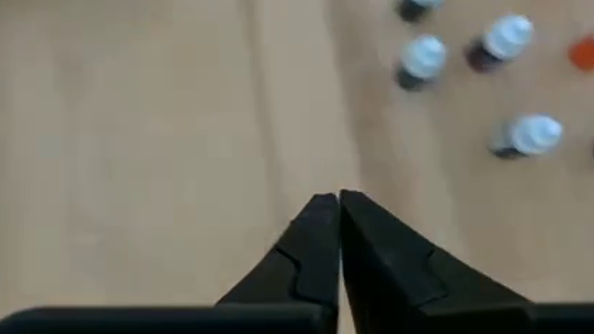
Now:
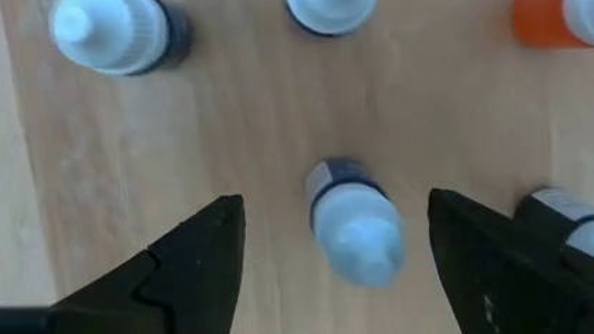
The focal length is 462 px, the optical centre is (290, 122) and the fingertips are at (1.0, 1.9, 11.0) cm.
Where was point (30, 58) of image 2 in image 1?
[354, 87]
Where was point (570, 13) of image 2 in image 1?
out of view
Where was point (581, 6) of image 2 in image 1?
out of view
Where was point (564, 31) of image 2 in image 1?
out of view
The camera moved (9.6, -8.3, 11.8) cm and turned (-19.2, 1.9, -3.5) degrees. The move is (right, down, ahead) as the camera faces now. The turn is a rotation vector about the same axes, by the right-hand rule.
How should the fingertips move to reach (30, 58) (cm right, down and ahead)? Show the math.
Same point in image 1: (354, 87)
Lens distortion: small
Corrected for the turn = (354, 87) rotated by (19.2, -1.9, 3.5) degrees = (350, -75)
Disparity in x = 350 − 30 = 320 px
Pixels from centre = 350 − 290 = 60 px
Depth = (focal length × move right − pixels from centre × move ahead) ÷ disparity = (462 × 9.6 − 60 × 11.8) ÷ 320 = (4435.2 − 708) ÷ 320 = 3727.2 ÷ 320 = 11.6 cm
Right of the camera = (x − centre x) × depth ÷ focal length = (30 − 290) × 11.6 ÷ 462 = -6.5 cm
Down from the camera = (y − centre y) × depth ÷ focal length = (58 − 122) × 11.6 ÷ 462 = -1.6 cm
From the fingertips = (right, down, depth) − fingertips = (-6.5, -1.6, 11.6) − (1.0, 1.9, 11.0) = (-7.5, -3.5, 0.6) cm
Is that point where the fingertips would close? no
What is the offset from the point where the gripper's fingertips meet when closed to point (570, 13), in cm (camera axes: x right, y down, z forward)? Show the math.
Same point in image 1: out of view, so can't triangulate
Depth ≈ 9.3 cm
Right of the camera = (x − centre x) × depth ÷ focal length = (570 − 290) × 9.3 ÷ 462 = 5.6 cm
Down from the camera = (y − centre y) × depth ÷ focal length = (13 − 122) × 9.3 ÷ 462 = -2.2 cm
From the fingertips = (right, down, depth) − fingertips = (5.6, -2.2, 9.3) − (1.0, 1.9, 11.0) = (4.6, -4.1, -1.7) cm
Is that point where the fingertips would close? no
